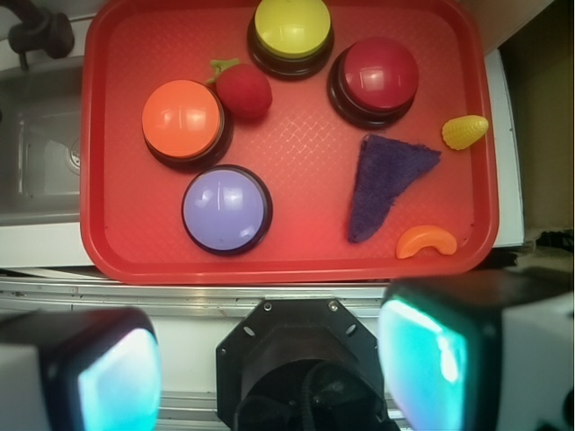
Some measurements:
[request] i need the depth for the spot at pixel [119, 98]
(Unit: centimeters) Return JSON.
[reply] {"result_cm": 29.2}
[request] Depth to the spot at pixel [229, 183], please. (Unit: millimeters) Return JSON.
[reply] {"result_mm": 259}
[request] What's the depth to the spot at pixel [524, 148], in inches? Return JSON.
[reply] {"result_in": 11.7}
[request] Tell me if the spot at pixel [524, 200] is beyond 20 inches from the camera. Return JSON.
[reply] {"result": false}
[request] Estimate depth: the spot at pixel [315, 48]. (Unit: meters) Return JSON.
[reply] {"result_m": 0.266}
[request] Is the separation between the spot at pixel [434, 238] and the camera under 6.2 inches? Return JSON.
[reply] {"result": false}
